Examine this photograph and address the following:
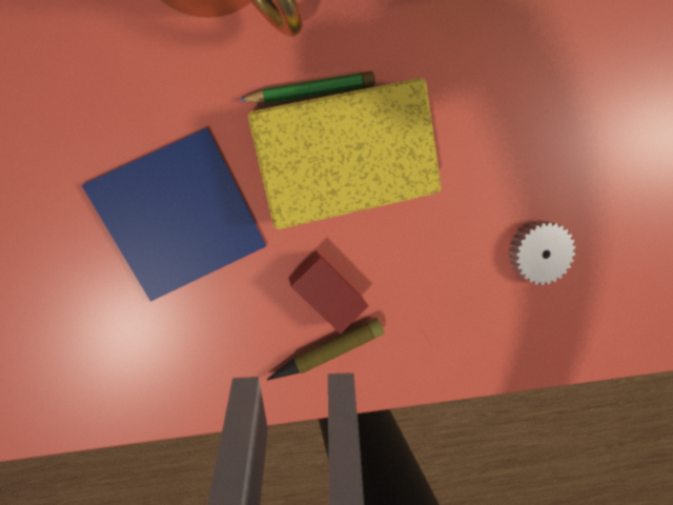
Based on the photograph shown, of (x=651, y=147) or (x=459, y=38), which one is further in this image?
(x=651, y=147)

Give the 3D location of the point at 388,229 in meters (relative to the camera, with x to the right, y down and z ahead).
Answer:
(0.038, -0.016, 0.356)

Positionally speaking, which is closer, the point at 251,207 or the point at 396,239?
the point at 251,207

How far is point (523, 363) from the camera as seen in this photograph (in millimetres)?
400

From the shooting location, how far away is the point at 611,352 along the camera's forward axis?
41.3 centimetres

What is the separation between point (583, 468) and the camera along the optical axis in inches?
50.86

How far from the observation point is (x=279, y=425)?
1116 mm

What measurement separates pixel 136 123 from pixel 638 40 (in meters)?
0.357

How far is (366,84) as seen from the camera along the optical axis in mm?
324

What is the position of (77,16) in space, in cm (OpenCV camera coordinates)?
(-15.5, -14.1, 29.5)

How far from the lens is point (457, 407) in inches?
46.70

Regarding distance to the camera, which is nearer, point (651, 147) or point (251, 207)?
point (251, 207)

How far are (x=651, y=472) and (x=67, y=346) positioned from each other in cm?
153.7

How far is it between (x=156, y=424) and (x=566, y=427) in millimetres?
1191

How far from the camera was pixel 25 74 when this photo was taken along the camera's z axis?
0.297 meters

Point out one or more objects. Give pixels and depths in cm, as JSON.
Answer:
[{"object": "tile", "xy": [176, 215], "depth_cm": 32.5}, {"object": "pencil", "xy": [312, 87], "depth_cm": 31.8}, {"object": "marker", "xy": [331, 348], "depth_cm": 35.4}, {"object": "block", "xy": [327, 293], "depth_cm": 33.4}, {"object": "sponge", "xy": [346, 152], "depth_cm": 30.7}, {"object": "gear", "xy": [542, 251], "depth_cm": 36.7}]

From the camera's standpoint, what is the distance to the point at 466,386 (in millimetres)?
396

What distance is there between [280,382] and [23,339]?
17.6 centimetres
